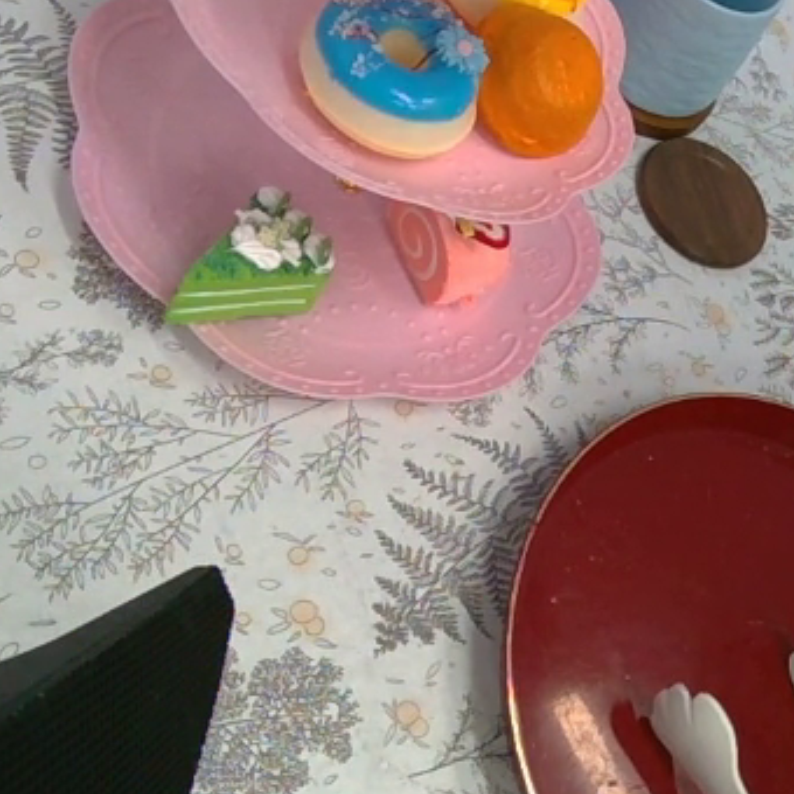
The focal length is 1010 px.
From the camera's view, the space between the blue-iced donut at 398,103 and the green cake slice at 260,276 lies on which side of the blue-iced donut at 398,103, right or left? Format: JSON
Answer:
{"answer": "left"}
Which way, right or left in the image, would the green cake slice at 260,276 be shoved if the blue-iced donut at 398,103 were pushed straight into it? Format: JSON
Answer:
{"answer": "left"}
